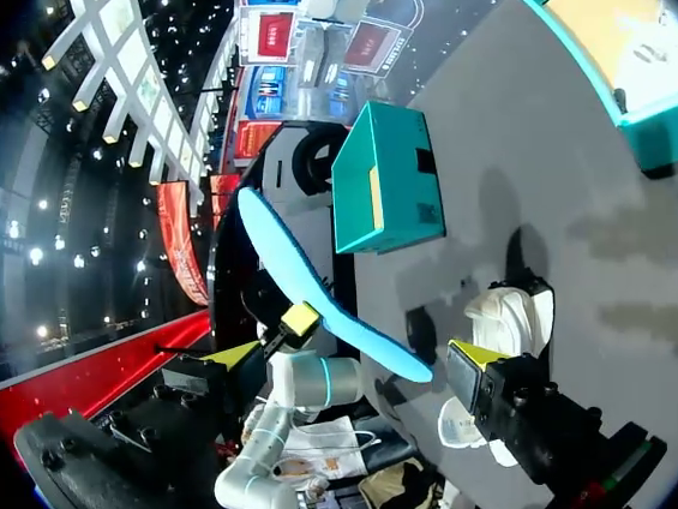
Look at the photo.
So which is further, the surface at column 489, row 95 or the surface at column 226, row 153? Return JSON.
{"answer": "surface at column 226, row 153"}
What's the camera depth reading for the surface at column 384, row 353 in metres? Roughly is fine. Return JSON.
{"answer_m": 0.2}
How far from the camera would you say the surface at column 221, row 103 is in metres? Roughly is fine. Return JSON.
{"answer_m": 6.0}
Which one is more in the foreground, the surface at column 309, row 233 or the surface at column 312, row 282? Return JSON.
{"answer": "surface at column 312, row 282"}
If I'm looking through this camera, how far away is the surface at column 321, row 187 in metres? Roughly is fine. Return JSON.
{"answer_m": 2.8}
